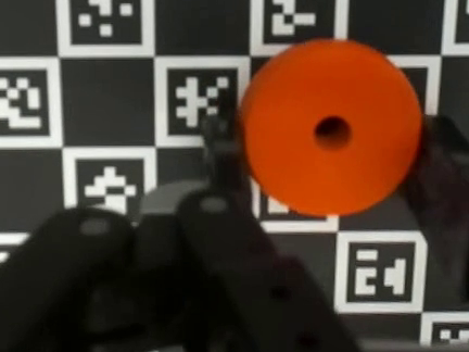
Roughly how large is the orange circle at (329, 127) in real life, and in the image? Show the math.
True span ≈ 3.6 cm
Endpoints: (240, 127), (421, 127)
Span in pixels = 421 − 240 = 181 px
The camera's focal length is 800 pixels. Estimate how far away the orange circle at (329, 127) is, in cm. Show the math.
Depth = focal length × true span / span in pixels = 800 × 3.6 / 181 = 15.9 cm
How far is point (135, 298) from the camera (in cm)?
11.6
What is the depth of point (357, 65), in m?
0.15
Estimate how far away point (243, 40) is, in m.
0.16
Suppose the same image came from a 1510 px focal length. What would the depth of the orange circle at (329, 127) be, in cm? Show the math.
Depth = focal length × true span / span in pixels = 1510 × 3.6 / 181 = 30.0 cm
